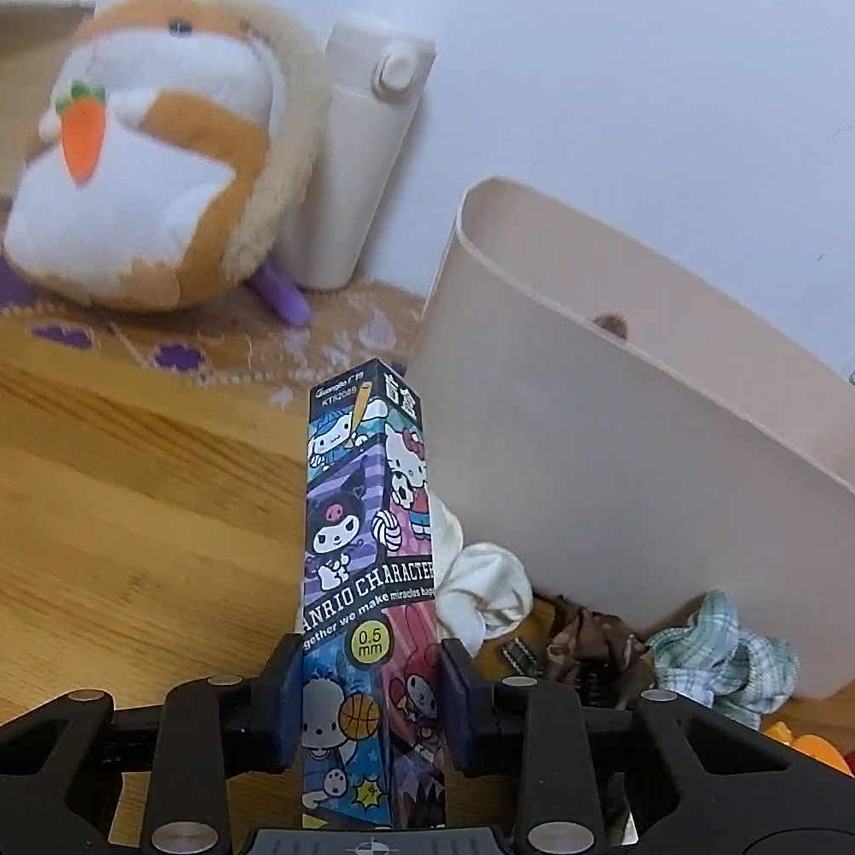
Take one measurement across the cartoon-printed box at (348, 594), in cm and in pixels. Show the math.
Real size ≈ 2.9 cm
Edge pixels: (302, 596), (432, 593)
Apparent size = √((432 - 302)² + (596 - 593)²) = 130 px
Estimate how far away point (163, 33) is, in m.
0.23
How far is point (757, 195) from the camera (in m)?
0.37
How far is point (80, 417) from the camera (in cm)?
25.0
